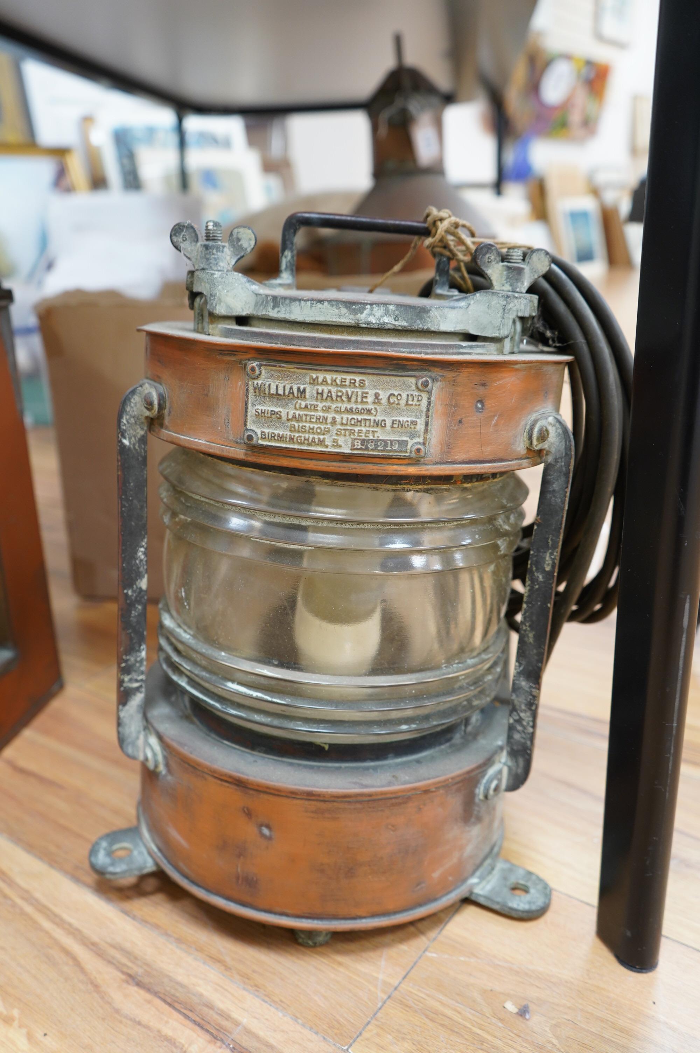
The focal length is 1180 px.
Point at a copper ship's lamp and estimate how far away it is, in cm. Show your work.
Pixel: (354, 577)
Endpoints: (285, 925), (422, 224)
Span in the image = √((422 - 285)² + (925 - 224)²) = 714 px
Actual span ≈ 38.9 cm
Depth = focal length × actual span / span in the image = 1180 × 38.9 / 714 = 64.3 cm
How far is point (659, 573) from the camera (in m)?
0.599
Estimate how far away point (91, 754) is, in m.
0.844
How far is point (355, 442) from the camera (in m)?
0.576
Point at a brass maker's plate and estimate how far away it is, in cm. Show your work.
Pixel: (338, 410)
Endpoints: (245, 401), (428, 418)
Span in the image = √((428 - 245)² + (418 - 401)²) = 184 px
Actual span ≈ 9.0 cm
Depth = focal length × actual span / span in the image = 1180 × 9.0 / 184 = 57.7 cm
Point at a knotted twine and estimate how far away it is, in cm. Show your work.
Pixel: (445, 244)
Endpoints: (372, 286), (527, 246)
Span in the image = √((527 - 372)² + (286 - 246)²) = 160 px
Actual span ≈ 9.1 cm
Depth = focal length × actual span / span in the image = 1180 × 9.1 / 160 = 67.1 cm
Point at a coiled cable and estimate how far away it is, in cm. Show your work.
Pixel: (592, 440)
Endpoints: (569, 263), (585, 620)
Span in the image = √((585 - 569)² + (620 - 263)²) = 357 px
Actual span ≈ 20.3 cm
Depth = focal length × actual span / span in the image = 1180 × 20.3 / 357 = 67.1 cm
